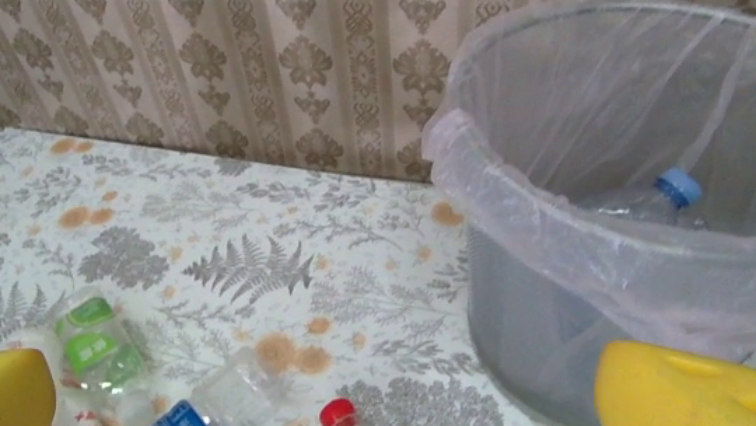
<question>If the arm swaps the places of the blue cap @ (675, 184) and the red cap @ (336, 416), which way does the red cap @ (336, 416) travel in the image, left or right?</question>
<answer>right</answer>
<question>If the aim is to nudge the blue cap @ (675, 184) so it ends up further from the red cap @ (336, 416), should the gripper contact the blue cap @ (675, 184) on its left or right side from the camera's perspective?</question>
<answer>left</answer>
